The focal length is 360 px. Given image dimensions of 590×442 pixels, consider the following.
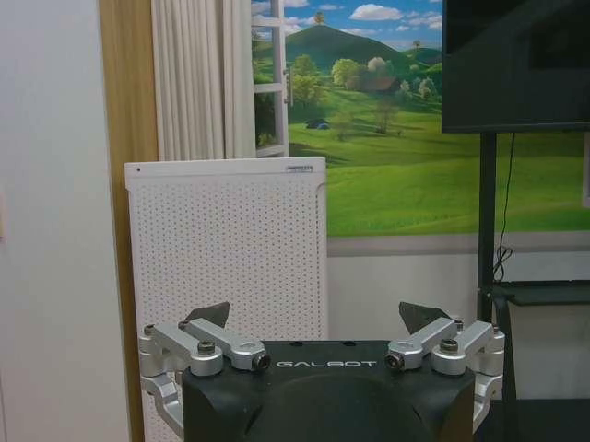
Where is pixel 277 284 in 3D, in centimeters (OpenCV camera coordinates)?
(-5.5, 16.2, 101.0)

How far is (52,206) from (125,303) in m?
0.349

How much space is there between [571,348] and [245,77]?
1.710 m

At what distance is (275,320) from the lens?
1021 mm

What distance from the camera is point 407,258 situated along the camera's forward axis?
1499 millimetres

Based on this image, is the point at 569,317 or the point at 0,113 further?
the point at 569,317

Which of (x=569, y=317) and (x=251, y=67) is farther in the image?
(x=569, y=317)

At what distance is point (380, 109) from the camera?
1438 mm

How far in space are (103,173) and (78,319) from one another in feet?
1.463

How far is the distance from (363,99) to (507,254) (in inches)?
33.58

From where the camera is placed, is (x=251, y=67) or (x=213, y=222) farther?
(x=251, y=67)

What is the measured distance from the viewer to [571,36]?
1.140 metres

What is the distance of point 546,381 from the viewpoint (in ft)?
5.002

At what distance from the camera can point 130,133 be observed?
114.8cm

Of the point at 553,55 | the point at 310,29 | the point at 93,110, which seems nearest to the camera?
the point at 93,110

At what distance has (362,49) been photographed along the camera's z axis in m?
1.417

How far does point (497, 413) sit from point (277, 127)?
55.41 inches

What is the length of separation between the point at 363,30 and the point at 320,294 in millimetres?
1053

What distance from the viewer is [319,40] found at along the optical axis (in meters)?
1.424

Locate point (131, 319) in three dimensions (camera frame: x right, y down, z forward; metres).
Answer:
(-0.501, 0.283, 1.096)

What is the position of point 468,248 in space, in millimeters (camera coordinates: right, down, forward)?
(702, 87, 1479)

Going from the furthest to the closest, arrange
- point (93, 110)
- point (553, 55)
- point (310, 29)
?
point (310, 29), point (553, 55), point (93, 110)

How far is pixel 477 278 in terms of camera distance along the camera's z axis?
137.8 cm
